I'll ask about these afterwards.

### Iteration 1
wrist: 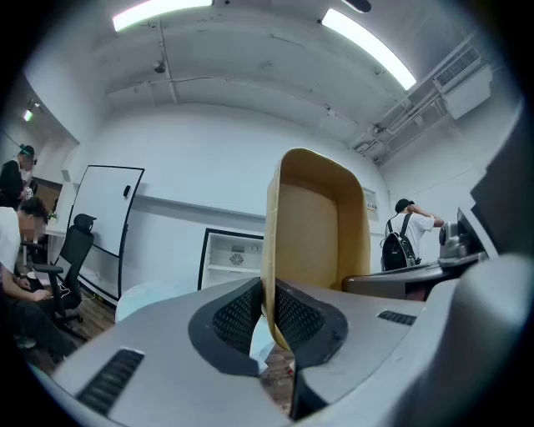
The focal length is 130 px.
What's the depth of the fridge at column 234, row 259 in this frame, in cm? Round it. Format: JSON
{"result_cm": 85}
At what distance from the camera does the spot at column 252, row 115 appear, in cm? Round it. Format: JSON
{"result_cm": 163}
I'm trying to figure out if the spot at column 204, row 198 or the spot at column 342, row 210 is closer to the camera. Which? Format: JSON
{"result": "spot at column 342, row 210"}
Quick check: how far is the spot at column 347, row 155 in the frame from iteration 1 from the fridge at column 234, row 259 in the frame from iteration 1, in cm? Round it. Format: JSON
{"result_cm": 235}

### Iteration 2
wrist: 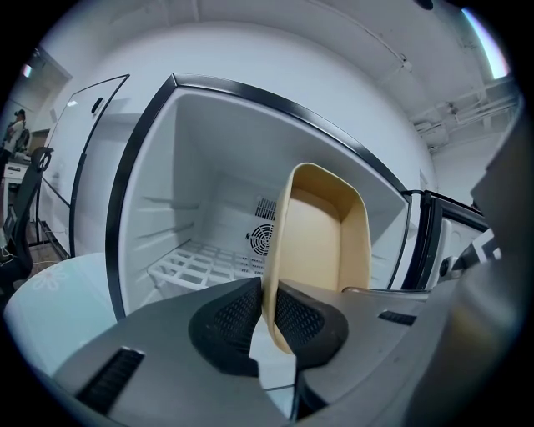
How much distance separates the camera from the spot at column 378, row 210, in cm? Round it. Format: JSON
{"result_cm": 21}
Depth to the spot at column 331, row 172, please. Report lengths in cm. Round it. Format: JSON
{"result_cm": 15}
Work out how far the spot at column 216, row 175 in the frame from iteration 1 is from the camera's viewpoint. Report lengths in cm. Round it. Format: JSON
{"result_cm": 129}

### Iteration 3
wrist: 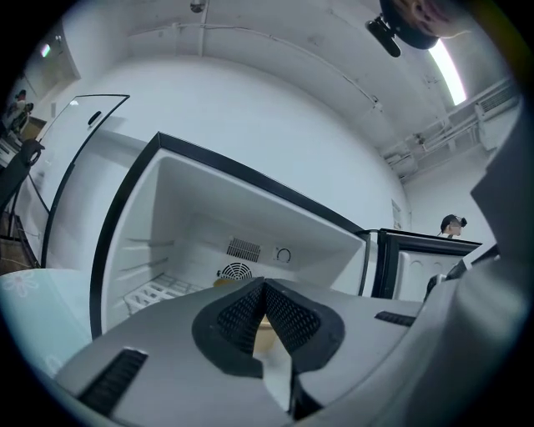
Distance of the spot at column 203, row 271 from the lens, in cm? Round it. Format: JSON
{"result_cm": 28}
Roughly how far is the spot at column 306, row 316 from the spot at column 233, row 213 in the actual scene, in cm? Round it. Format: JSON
{"result_cm": 22}
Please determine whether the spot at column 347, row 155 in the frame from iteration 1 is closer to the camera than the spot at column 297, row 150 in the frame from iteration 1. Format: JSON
{"result": false}
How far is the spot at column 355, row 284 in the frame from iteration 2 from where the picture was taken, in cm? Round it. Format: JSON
{"result_cm": 13}
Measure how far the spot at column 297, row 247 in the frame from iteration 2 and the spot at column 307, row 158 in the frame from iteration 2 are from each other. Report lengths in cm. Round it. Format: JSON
{"result_cm": 11}
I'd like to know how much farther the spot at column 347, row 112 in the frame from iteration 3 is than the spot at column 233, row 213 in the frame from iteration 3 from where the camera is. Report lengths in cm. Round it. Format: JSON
{"result_cm": 101}
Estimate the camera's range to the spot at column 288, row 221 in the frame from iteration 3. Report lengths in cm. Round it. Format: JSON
{"result_cm": 20}
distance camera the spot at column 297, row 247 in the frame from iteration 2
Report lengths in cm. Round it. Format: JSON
{"result_cm": 14}
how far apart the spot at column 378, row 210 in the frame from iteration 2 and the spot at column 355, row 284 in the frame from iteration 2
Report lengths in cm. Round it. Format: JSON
{"result_cm": 17}
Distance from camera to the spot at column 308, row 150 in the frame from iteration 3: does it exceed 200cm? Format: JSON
{"result": false}
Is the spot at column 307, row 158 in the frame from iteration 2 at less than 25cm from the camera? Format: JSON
{"result": true}
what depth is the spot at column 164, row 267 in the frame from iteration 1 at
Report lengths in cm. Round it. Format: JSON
{"result_cm": 103}
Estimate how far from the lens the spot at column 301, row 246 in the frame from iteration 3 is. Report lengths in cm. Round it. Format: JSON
{"result_cm": 36}
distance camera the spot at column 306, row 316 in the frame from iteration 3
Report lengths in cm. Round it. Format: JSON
{"result_cm": 5}
